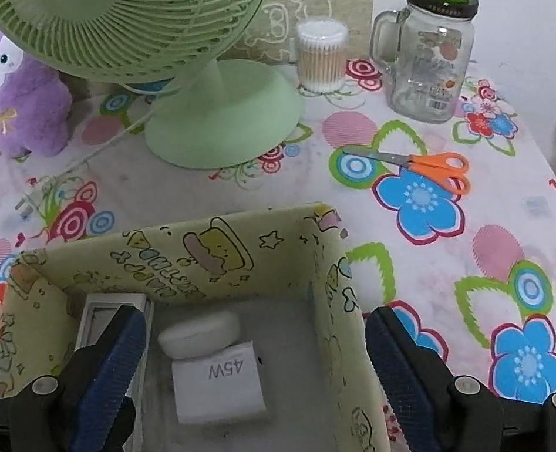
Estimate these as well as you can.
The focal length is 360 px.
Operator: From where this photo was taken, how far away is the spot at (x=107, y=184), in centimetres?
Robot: roughly 34.2 centimetres
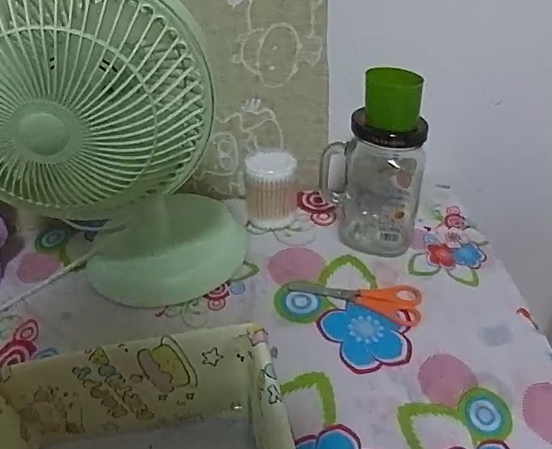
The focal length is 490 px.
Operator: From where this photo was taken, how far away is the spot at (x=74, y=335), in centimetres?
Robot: roughly 42.4 centimetres
